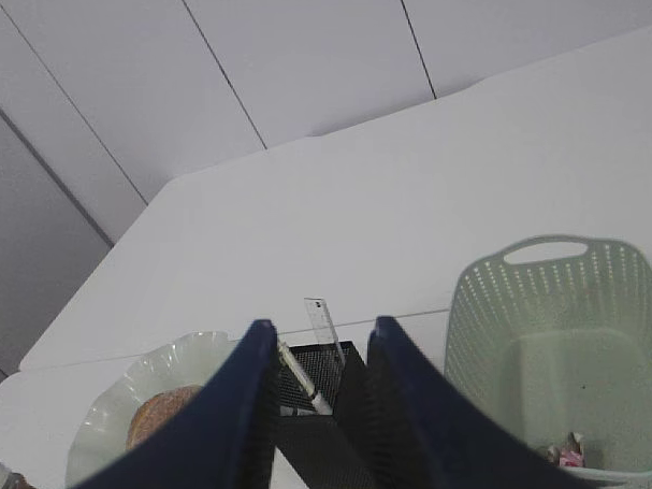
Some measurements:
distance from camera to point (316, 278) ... 74.0 cm
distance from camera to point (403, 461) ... 8.3 cm
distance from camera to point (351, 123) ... 113.6 cm
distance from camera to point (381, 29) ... 99.2 cm
